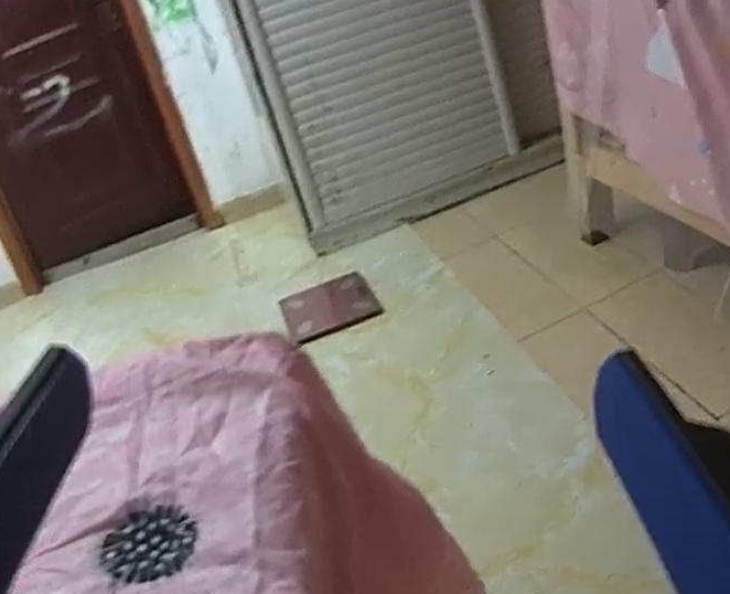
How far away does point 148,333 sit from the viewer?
210.0 centimetres

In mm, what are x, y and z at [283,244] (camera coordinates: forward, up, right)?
(2399, 185, -287)

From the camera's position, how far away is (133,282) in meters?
2.47

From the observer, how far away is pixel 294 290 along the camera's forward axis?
2.09m

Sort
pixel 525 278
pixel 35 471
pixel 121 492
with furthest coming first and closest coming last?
1. pixel 525 278
2. pixel 121 492
3. pixel 35 471

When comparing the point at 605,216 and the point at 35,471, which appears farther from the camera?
the point at 605,216

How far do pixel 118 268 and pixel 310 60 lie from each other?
1.24 metres

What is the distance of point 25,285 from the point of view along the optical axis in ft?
8.52

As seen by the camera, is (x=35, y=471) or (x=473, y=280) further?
(x=473, y=280)

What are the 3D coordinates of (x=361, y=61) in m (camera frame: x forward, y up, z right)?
(1.997, 0.719, -0.010)

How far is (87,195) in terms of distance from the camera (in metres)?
2.60

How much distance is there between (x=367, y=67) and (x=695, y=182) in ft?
3.68

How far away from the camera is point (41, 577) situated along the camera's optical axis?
0.28 meters

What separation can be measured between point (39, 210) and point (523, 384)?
208.8 centimetres

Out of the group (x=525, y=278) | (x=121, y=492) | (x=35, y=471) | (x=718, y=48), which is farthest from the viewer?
(x=525, y=278)

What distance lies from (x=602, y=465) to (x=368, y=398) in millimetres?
574

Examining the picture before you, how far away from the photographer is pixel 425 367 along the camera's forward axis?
1.59 m

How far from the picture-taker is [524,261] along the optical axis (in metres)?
1.87

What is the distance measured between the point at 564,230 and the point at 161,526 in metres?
1.79

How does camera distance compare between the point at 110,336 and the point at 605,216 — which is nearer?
the point at 605,216

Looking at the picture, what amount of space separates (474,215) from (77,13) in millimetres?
1707

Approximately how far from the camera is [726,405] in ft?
3.85

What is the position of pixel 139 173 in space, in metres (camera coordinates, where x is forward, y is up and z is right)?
(2.627, 0.484, -0.918)
